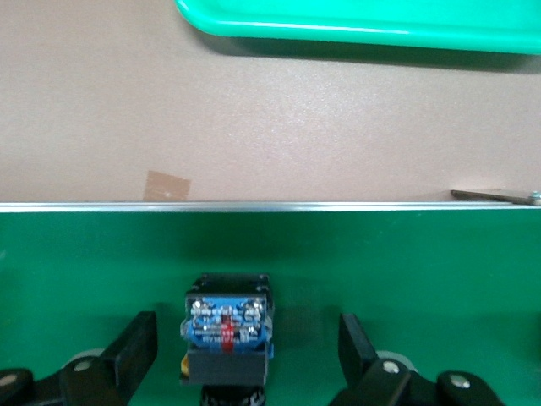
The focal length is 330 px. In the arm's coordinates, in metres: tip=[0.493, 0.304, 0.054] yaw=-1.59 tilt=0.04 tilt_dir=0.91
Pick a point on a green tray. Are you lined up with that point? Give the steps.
Green tray: at (496, 25)
Going straight down, the gripper lands at: (251, 323)
Offset right in the image ≈ 0.149 m
Offset up in the image ≈ 0.165 m
Image right, in the arm's axes = (cos(yaw), sin(yaw)) = (cos(-1.59), sin(-1.59)) = (-0.019, -1.000)
Image up, in the arm's axes = (-sin(yaw), cos(yaw)) = (1.000, -0.019)
Move = offset right × image right + offset up × image up = 0.149 × (-0.019, -1.000) + 0.165 × (1.000, -0.019) = (0.162, -0.152) m
Goal = tip + move = (0.493, 0.304) + (0.162, -0.152) = (0.655, 0.152) m
Length of the move = √(0.162² + (-0.152)²) = 0.222 m
Lined up (within 0.02 m)? 0.222 ≥ 0.02, so no
